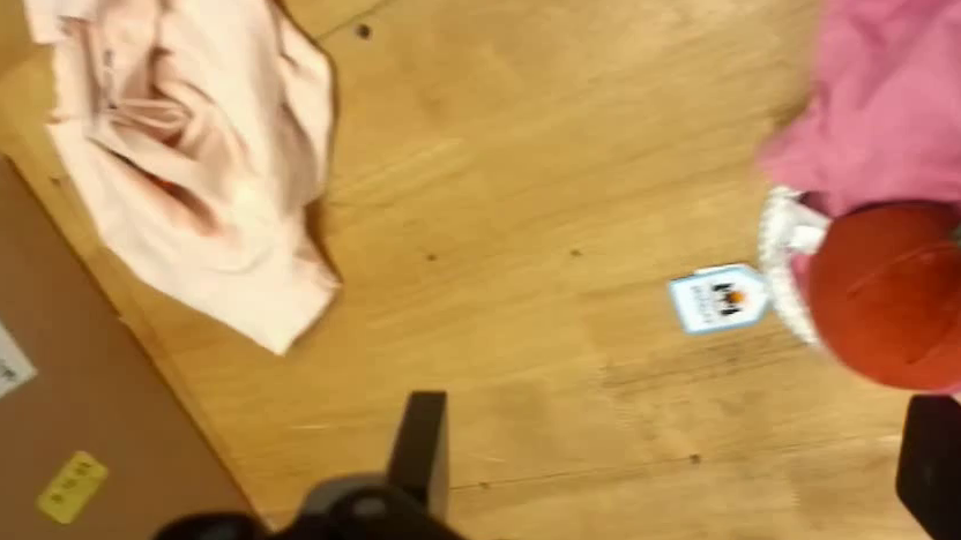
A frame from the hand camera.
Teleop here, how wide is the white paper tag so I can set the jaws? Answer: 5.0 cm
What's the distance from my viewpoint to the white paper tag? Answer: 44.9 cm
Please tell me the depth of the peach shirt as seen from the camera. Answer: 47.0 cm
